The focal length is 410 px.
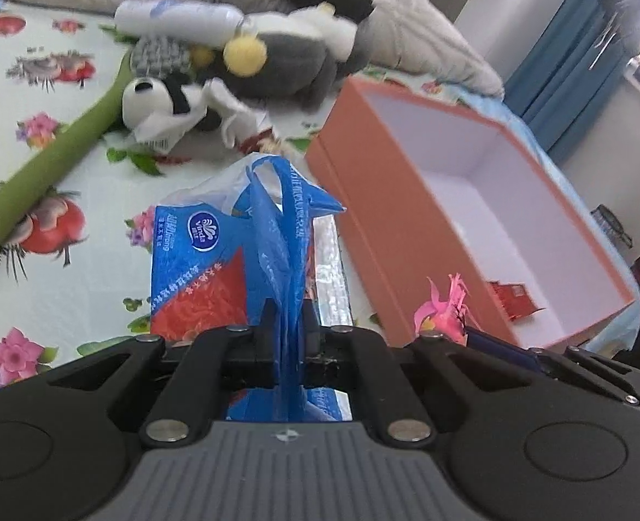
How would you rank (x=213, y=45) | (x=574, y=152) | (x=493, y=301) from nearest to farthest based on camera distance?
1. (x=493, y=301)
2. (x=213, y=45)
3. (x=574, y=152)

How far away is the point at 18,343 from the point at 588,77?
2.660 meters

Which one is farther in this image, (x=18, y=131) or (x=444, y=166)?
(x=444, y=166)

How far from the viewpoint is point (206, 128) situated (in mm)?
401

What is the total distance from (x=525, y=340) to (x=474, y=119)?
1.039 ft

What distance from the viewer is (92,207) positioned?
32.2 cm

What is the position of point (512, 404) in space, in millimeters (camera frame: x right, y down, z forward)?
(36, 28, 67)

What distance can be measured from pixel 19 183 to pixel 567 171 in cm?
277.4

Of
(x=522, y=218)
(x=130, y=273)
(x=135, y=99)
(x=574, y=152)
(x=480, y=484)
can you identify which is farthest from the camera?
(x=574, y=152)

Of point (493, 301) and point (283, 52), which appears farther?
point (283, 52)

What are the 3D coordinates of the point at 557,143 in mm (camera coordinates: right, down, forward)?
(1511, -686, 2192)

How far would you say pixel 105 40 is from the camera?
0.473m

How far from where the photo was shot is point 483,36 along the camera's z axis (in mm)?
1930

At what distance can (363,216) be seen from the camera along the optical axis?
405 millimetres

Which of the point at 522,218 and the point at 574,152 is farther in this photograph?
the point at 574,152

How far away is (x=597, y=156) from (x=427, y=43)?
1.851 meters

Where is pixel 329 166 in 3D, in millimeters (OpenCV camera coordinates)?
(11, -105, 453)

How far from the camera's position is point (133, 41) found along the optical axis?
500 mm

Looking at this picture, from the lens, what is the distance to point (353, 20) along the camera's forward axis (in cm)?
68.2

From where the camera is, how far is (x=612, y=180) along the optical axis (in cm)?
198.2

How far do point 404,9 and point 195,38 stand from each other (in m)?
0.835

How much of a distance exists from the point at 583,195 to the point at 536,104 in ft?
2.127

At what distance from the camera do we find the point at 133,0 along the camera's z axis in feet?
1.544
